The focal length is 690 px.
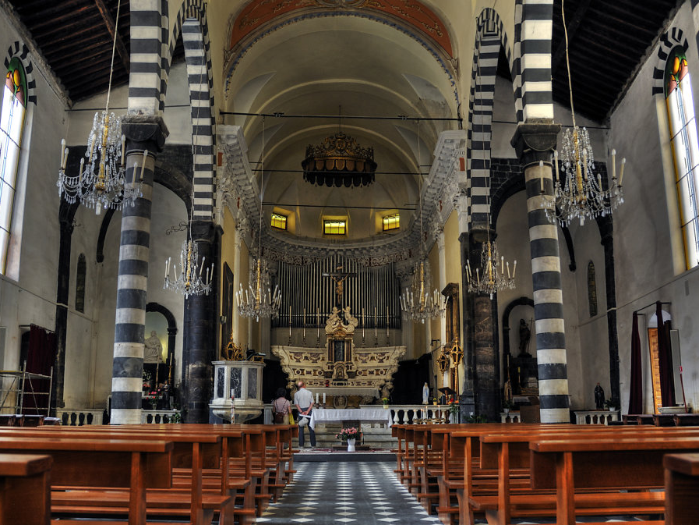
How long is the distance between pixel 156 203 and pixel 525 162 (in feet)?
36.3

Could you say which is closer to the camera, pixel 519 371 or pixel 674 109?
pixel 674 109

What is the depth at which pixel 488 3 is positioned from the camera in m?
12.4

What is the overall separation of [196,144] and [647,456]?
520 inches

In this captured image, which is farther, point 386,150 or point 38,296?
point 386,150

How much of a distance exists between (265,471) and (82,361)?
11.8 m

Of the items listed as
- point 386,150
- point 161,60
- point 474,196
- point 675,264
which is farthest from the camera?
point 386,150

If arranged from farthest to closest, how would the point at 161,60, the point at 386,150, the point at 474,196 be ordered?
the point at 386,150 > the point at 474,196 > the point at 161,60

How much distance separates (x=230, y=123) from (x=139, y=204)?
25.7 feet

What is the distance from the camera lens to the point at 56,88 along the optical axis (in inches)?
577

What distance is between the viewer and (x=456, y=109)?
16149mm

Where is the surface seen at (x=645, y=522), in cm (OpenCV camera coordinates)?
(145, 127, 342)

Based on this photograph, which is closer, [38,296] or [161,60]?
[161,60]

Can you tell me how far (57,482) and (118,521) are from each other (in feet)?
2.01

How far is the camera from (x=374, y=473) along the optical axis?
10.4m

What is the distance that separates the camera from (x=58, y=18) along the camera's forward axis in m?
13.0

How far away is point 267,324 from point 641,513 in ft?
68.8

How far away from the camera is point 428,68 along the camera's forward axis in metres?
17.2

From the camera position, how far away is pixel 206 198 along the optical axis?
1501 cm

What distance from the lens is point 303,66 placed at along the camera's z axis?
1926 centimetres

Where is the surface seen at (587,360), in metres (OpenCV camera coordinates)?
(6.08, 2.51, 17.86)

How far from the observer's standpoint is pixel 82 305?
1704 cm

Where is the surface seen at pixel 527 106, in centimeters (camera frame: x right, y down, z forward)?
(256, -224, 1000)
